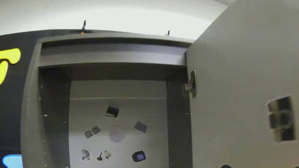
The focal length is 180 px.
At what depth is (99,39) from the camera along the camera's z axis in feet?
1.385

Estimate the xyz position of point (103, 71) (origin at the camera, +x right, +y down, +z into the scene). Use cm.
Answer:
(-14.1, -4.9, 56.4)

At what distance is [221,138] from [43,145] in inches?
15.19

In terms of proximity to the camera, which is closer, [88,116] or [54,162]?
[54,162]

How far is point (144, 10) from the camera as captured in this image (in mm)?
1275

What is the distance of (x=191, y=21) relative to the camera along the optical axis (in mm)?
1361

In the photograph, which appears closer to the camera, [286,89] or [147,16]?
[286,89]

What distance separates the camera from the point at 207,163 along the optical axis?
286 mm

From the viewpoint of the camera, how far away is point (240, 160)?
20.6cm

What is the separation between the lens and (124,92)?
0.649m

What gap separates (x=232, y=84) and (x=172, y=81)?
14.08 inches

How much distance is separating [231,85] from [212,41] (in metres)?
0.116

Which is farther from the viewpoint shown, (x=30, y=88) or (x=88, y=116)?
(x=88, y=116)

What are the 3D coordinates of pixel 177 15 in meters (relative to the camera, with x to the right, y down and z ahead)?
(0.191, -0.640, 1.346)

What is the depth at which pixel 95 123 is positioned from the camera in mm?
586

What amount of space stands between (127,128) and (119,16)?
3.086ft

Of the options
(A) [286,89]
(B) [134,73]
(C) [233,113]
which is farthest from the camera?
(B) [134,73]

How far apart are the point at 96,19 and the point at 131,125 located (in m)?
0.893

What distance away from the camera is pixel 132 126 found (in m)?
0.604

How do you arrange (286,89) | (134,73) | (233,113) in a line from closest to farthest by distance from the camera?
(286,89), (233,113), (134,73)

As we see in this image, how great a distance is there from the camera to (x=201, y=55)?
0.366 metres

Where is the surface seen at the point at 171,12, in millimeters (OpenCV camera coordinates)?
(143, -656, 1339)

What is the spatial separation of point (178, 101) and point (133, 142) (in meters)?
0.223
